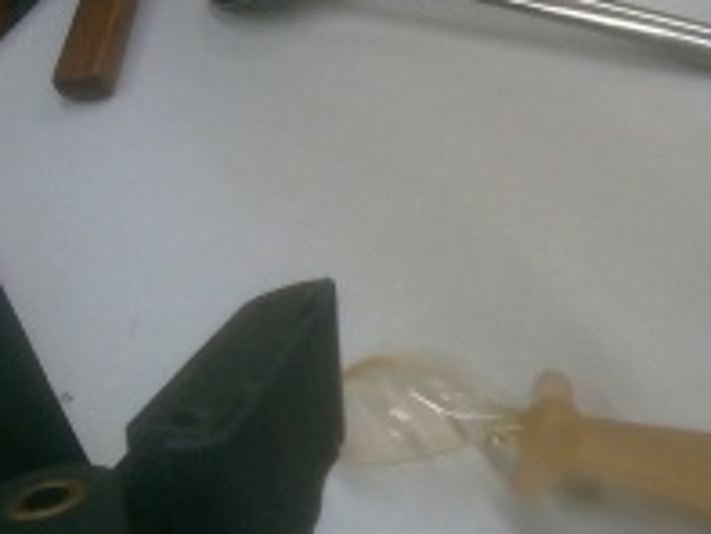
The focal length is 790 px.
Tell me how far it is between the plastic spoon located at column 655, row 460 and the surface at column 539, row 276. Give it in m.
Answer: 0.057 m
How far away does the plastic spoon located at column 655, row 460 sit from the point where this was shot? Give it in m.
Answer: 0.143 m
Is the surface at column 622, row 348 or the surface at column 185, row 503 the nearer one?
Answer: the surface at column 185, row 503
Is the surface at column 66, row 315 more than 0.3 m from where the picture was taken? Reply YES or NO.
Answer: NO
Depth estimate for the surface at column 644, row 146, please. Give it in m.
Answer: 0.197 m
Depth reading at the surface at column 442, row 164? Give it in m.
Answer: 0.211 m
